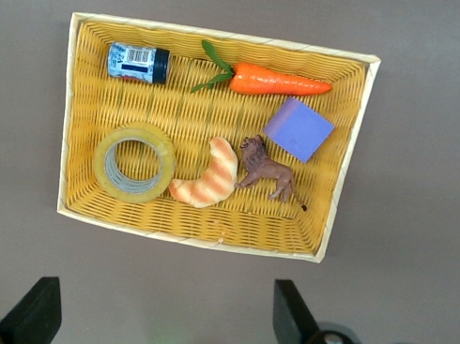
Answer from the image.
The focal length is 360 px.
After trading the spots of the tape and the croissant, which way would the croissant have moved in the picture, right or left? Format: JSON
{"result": "left"}
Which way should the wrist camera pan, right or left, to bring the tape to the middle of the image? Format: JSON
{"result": "left"}
